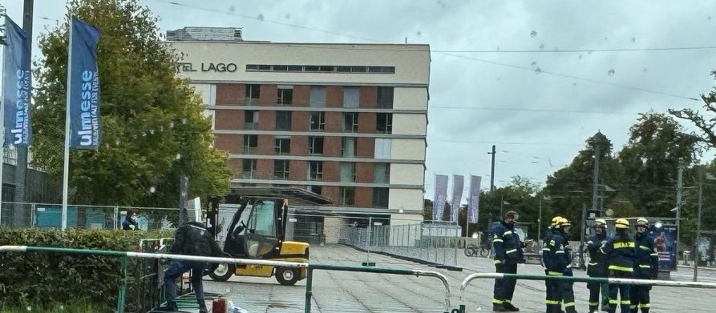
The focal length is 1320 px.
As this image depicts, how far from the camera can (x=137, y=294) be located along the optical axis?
15.8 metres

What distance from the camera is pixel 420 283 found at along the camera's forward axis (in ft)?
41.4

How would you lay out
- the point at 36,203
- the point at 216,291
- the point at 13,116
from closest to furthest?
the point at 216,291 < the point at 13,116 < the point at 36,203

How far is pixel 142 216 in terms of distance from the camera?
49046 mm

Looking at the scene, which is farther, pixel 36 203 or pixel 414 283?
pixel 36 203

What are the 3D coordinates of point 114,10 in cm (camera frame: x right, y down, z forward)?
(-1074, -646, 5873)

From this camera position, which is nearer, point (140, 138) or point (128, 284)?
point (128, 284)

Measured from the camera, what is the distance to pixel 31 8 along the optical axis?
2914 cm

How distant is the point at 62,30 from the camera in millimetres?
53902

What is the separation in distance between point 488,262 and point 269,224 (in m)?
29.2

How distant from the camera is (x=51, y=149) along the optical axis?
54106 mm

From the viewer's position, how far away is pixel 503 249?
22715 mm

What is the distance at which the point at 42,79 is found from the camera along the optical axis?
54.2 meters

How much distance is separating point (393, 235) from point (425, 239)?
894cm

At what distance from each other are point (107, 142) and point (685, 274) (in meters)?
26.4

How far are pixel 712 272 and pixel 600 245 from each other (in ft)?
141

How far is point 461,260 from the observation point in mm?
62511

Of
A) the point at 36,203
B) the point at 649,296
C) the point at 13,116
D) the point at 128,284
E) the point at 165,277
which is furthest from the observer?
the point at 36,203

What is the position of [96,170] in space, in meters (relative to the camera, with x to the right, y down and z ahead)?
(-10.32, 0.56, 52.92)

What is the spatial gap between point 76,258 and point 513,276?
8.50 meters

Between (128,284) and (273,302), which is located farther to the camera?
(273,302)

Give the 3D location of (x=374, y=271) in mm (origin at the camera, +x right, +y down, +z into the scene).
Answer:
(112, 782, 8982)

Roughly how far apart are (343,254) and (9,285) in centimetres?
4850
